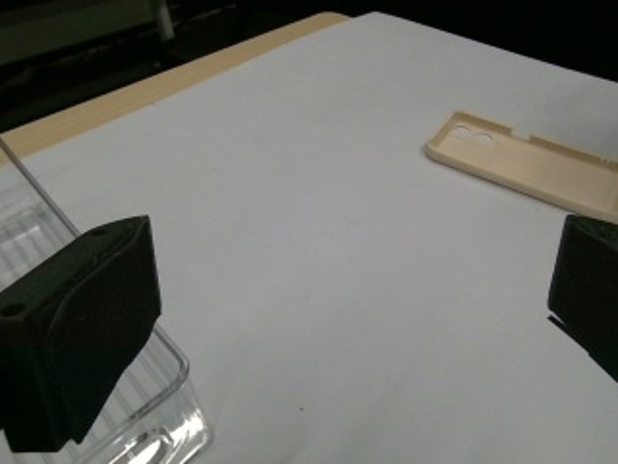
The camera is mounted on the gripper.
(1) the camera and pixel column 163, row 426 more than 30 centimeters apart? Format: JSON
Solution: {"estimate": false}
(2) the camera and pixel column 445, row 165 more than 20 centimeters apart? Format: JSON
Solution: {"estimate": true}
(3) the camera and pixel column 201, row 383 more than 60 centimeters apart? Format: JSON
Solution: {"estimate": false}
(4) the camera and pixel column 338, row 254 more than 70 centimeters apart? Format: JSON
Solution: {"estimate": false}
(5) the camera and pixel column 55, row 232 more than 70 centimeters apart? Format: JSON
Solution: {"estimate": false}
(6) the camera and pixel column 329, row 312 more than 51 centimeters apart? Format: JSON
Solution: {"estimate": false}
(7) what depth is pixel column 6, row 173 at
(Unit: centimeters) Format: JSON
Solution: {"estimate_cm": 37.3}
